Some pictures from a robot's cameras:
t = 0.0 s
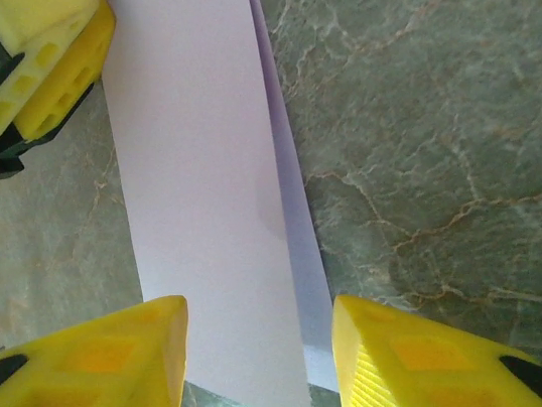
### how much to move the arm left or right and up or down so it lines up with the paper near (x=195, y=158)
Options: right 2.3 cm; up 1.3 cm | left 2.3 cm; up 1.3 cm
left 2.3 cm; up 1.3 cm

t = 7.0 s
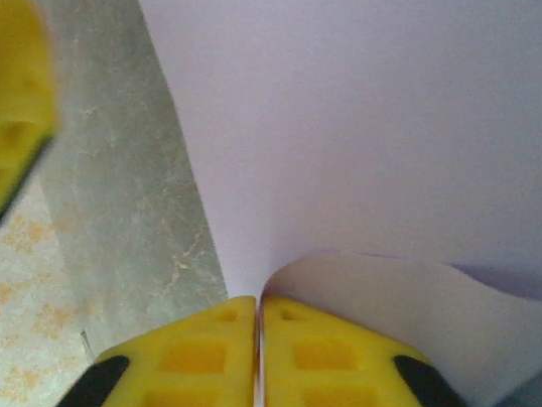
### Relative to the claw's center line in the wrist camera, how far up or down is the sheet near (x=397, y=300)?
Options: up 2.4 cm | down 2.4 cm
up 2.4 cm

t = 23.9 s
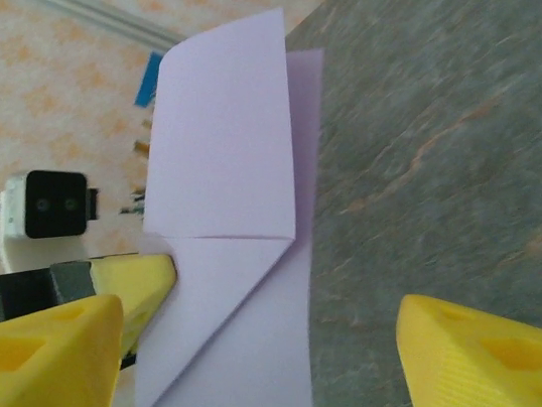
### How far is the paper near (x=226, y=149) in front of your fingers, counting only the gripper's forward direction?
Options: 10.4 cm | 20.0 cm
10.4 cm

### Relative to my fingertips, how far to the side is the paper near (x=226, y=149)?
Left 1.6 cm

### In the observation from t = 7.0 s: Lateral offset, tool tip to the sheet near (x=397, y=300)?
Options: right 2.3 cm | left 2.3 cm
right 2.3 cm

